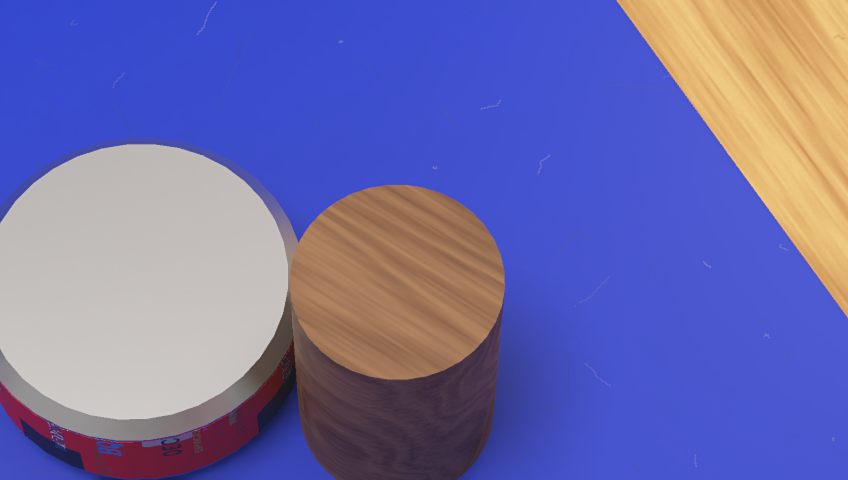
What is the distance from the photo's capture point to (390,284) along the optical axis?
66.1 cm

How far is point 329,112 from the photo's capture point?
77.0cm

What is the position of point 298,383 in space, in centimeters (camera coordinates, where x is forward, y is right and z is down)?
(70.0, -3.1, 3.6)

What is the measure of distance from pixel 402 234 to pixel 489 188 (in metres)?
0.097

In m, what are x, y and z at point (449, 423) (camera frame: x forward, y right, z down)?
(0.684, 0.006, 0.045)

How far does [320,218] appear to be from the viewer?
2.193ft

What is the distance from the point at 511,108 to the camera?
0.771 metres

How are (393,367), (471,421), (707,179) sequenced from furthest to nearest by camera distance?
(707,179) > (471,421) > (393,367)

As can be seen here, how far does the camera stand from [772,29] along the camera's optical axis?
78.3 centimetres

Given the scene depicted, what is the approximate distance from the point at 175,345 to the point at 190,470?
3.7cm

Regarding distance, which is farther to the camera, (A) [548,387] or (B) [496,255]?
(A) [548,387]

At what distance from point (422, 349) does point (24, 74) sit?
178mm

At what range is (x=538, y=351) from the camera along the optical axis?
739mm

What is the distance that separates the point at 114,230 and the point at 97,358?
3.6 cm

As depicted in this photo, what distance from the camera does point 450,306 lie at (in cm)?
65.9

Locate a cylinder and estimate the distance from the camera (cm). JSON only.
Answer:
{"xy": [396, 335], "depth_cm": 65.5}

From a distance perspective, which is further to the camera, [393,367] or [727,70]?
[727,70]

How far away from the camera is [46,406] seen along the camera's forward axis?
0.695 metres
